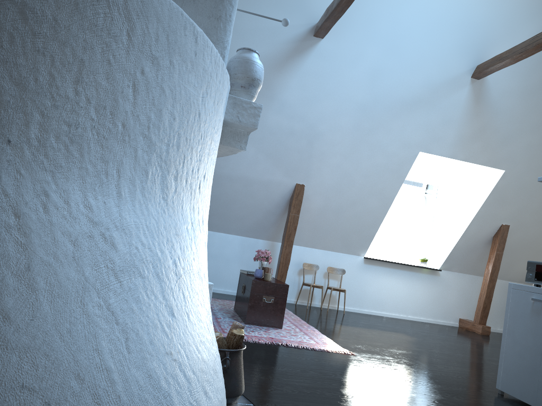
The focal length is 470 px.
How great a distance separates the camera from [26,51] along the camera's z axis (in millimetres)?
1057

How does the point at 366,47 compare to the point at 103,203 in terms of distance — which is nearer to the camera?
the point at 103,203

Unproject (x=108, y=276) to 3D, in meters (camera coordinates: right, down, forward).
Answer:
(-0.39, 0.17, 1.12)

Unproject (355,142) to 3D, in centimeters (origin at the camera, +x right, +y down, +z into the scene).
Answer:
(120, -85, 668)

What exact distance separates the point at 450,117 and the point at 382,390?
436cm

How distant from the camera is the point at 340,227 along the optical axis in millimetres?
7629

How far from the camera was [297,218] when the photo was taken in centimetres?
711

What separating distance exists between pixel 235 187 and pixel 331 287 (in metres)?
2.26

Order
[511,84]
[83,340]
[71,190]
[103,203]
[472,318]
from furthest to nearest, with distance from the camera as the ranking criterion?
[472,318]
[511,84]
[103,203]
[71,190]
[83,340]

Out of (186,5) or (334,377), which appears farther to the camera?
(334,377)

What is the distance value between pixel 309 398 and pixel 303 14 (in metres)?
4.36

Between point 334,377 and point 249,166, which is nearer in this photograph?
point 334,377

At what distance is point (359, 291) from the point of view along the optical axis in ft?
26.3

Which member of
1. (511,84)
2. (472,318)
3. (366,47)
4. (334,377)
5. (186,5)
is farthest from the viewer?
(472,318)

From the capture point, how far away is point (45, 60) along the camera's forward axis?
1090 mm

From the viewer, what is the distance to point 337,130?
6.55 metres

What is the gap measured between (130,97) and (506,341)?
378 centimetres

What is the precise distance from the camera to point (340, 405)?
2.90m

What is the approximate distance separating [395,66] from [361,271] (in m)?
3.55

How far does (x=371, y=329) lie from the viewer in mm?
6293

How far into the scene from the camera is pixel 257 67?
237 cm

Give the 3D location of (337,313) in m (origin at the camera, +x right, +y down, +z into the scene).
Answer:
(1.05, 1.75, 7.39)

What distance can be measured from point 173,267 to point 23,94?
61cm
